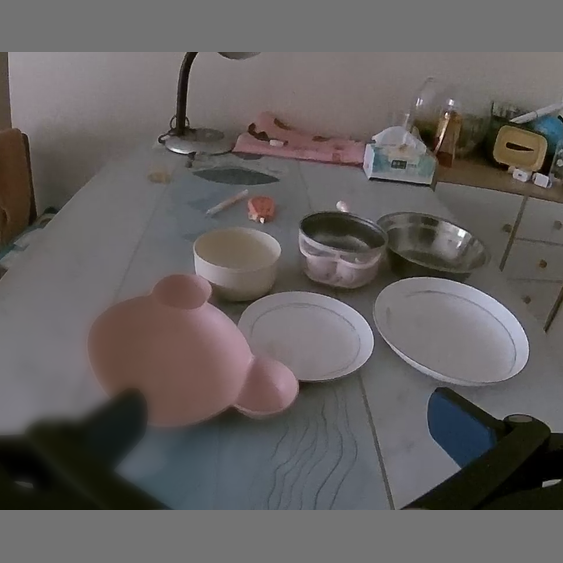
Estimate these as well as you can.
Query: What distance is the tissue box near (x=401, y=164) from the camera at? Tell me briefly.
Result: Somewhere near 98.8 cm.
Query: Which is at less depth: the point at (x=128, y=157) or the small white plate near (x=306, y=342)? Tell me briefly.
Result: Going with the small white plate near (x=306, y=342).
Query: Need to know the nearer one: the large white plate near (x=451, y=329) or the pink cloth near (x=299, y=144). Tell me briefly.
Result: Looks like the large white plate.
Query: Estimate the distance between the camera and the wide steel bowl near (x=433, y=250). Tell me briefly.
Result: It's 69.0 cm away.
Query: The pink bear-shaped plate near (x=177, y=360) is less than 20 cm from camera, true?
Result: Nope.
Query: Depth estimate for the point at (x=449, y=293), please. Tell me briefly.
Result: 58.1 cm from the camera.
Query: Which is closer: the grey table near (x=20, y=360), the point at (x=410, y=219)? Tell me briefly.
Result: That would be the grey table near (x=20, y=360).
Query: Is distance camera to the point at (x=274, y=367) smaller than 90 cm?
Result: Yep.
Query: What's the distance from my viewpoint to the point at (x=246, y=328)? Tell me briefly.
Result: It's about 50.5 cm away.
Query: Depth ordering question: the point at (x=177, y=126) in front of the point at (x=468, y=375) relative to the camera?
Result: Nope.
